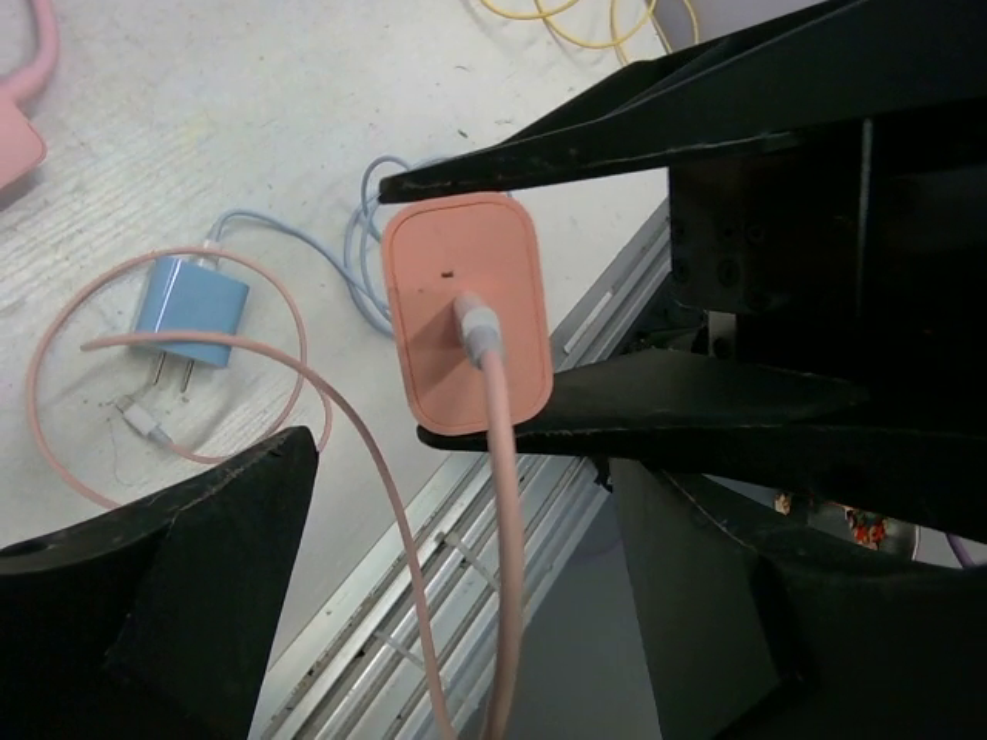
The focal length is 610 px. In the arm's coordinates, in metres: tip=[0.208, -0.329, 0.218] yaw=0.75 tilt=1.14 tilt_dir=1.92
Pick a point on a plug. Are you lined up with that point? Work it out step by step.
Plug: at (190, 296)
Where the gripper would land, going straight down: (460, 443)
Gap right in the image ≈ -0.024 m
Gap up in the image ≈ 0.064 m
Image right, in the arm's axes = (cos(yaw), sin(yaw)) = (cos(0.75), sin(0.75)) = (0.732, 0.682)
Image up, in the arm's axes = (-sin(yaw), cos(yaw)) = (-0.682, 0.732)
Move = gap right × image right + gap up × image up = -0.024 × (0.732, 0.682) + 0.064 × (-0.682, 0.732) = (-0.061, 0.030) m
New position = tip + move = (0.208, -0.329) + (-0.061, 0.030) = (0.147, -0.299) m
Distance to move = √((-0.061)² + 0.030²) = 0.068 m
Lined up (within 0.02 m)? 0.068 ≥ 0.02, so no
